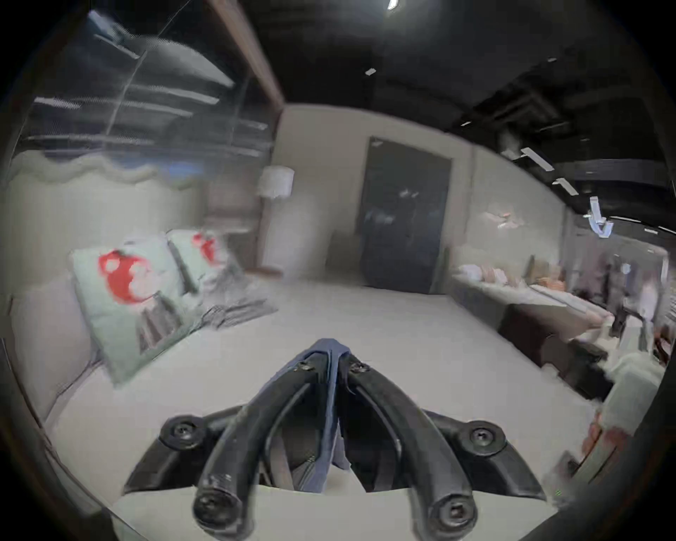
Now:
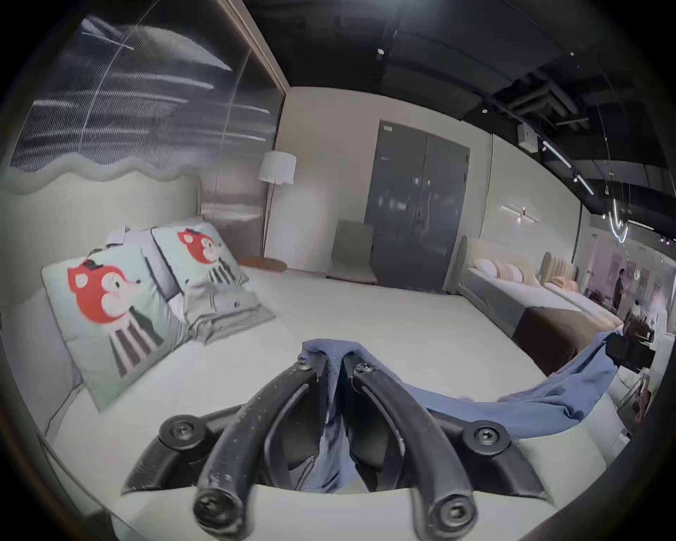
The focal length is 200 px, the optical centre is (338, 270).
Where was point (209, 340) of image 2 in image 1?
[221, 327]
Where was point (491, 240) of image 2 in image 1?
[477, 247]
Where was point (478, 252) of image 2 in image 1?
[462, 258]
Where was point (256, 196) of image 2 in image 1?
[253, 210]
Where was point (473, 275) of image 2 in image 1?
[458, 280]
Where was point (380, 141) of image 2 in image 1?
[369, 156]
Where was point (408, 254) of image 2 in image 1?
[397, 262]
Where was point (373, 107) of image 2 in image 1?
[363, 123]
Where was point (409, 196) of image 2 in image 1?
[396, 208]
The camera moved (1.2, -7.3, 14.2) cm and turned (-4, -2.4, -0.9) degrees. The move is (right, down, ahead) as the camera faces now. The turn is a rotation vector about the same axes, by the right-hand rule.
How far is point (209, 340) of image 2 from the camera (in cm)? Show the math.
Same point in image 1: (221, 327)
Lens distortion: too large to triangulate
Depth ≈ 52.9 cm
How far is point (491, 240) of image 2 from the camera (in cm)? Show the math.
Same point in image 1: (477, 247)
Lens distortion: too large to triangulate
Depth ≈ 263.0 cm
